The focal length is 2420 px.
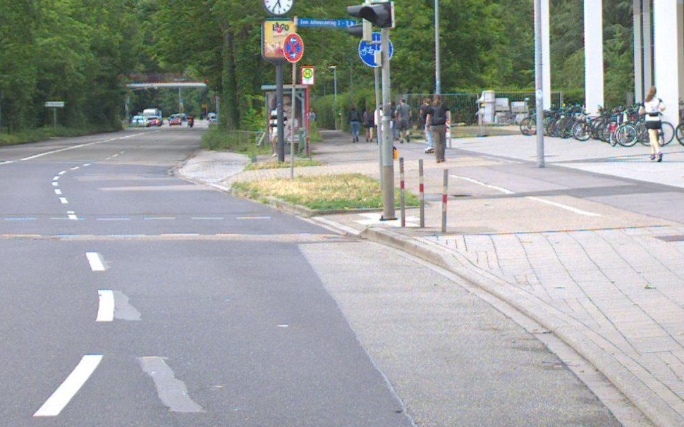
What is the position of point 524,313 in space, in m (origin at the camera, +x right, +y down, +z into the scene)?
(1.41, 0.76, 18.56)

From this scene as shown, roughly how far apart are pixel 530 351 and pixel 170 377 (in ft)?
8.32

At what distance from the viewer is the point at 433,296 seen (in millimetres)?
20216

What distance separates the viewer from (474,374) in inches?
560

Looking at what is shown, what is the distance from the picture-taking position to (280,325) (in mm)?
17509

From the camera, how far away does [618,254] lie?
2377cm

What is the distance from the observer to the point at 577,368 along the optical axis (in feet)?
47.1

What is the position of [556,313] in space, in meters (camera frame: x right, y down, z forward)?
(1.62, 0.75, 18.22)

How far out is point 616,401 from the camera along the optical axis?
1280 centimetres

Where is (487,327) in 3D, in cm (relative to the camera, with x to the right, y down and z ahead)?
(105, 81, 1736)

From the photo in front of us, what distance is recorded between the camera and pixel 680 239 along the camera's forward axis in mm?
25041

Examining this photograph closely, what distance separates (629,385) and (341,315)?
5.04m

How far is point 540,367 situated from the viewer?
47.9 ft

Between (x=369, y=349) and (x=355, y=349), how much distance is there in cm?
28

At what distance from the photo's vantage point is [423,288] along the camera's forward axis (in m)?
21.1
